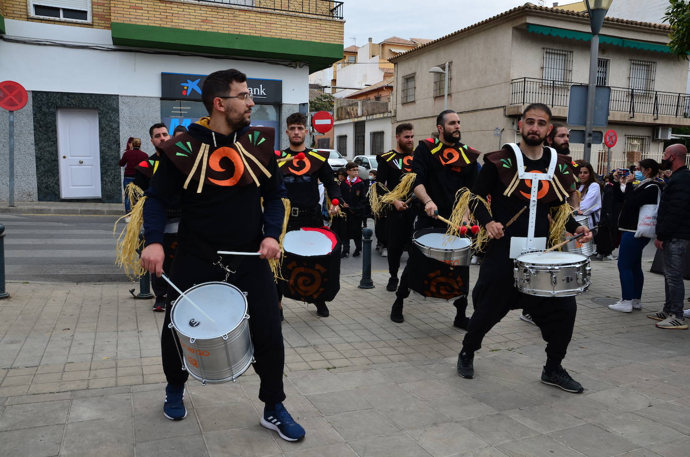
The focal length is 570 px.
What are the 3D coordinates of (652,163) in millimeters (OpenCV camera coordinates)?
(3540, -743, 6602)

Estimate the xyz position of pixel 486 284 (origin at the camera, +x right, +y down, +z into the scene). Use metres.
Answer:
(1.05, 0.42, 4.25)

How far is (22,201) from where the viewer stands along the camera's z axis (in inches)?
644

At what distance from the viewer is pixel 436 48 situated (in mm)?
30500

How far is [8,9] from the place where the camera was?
1562 centimetres

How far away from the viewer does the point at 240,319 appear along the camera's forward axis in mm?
3014

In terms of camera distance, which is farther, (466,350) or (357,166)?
(357,166)

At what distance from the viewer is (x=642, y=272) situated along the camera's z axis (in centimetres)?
693

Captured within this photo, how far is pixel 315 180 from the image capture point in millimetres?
6000

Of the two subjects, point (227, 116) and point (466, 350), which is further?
point (466, 350)

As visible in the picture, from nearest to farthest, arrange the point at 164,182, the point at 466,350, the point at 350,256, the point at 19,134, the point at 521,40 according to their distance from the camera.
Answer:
the point at 164,182 < the point at 466,350 < the point at 350,256 < the point at 19,134 < the point at 521,40

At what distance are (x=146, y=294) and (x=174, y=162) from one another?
3.83 meters

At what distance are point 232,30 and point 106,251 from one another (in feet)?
33.6

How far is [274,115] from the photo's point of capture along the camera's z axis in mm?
19172

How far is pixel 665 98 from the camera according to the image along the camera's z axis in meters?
28.6

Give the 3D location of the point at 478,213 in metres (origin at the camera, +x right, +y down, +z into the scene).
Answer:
(1.00, -0.12, 4.32)

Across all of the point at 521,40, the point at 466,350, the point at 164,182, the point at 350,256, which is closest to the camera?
the point at 164,182

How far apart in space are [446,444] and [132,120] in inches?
634

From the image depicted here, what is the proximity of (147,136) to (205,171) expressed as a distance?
15.4m

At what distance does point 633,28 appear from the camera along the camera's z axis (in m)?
26.4

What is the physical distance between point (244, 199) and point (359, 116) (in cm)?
3801

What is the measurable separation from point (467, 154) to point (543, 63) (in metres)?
22.3

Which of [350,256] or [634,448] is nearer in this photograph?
[634,448]
